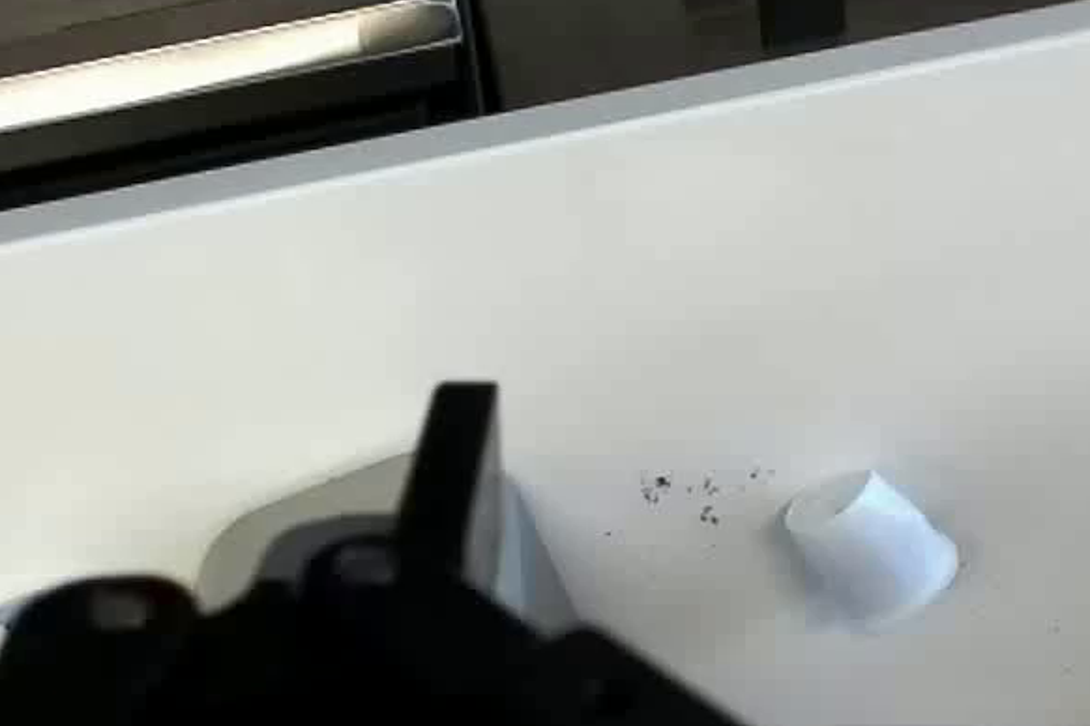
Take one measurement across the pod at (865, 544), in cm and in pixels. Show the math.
Physical size ~ 5.6 cm
Edge pixels: (831, 478), (903, 616)
Apparent size = sqrt((903 - 831)**2 + (616 - 478)**2) = 156 px
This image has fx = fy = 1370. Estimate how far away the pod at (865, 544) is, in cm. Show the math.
Distance from the camera = focal length * physical size / apparent size = 1370 * 5.6 / 156 = 49.2 cm
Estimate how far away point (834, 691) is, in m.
0.55
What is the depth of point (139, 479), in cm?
47.7
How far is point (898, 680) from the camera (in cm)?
55.2
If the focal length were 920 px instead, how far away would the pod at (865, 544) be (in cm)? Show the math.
Distance from the camera = focal length * physical size / apparent size = 920 * 5.6 / 156 = 33.0 cm
